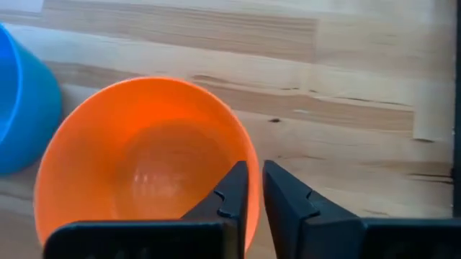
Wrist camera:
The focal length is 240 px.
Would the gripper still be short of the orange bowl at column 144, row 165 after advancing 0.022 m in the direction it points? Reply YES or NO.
YES.

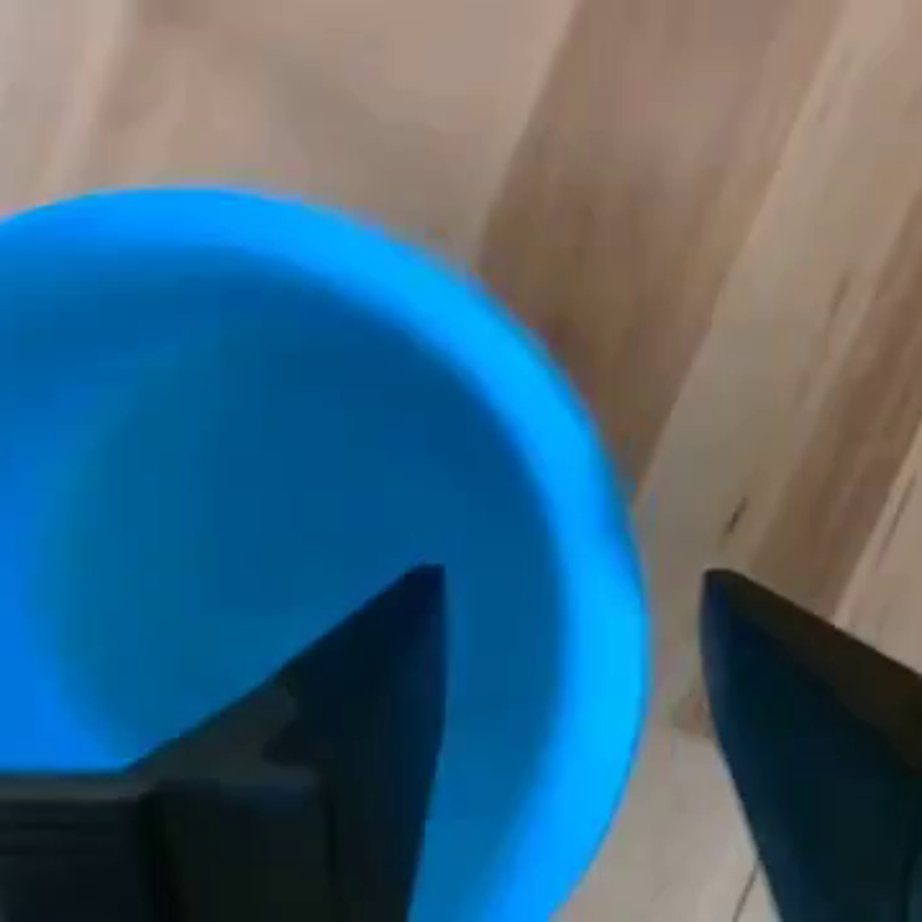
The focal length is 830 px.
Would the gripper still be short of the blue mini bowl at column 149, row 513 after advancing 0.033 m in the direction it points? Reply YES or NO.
YES.

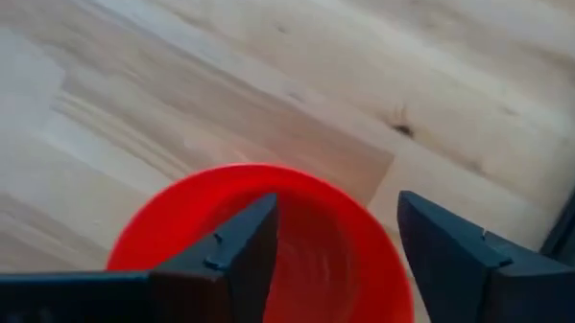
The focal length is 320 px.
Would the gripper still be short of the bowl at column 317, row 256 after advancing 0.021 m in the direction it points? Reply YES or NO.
YES.

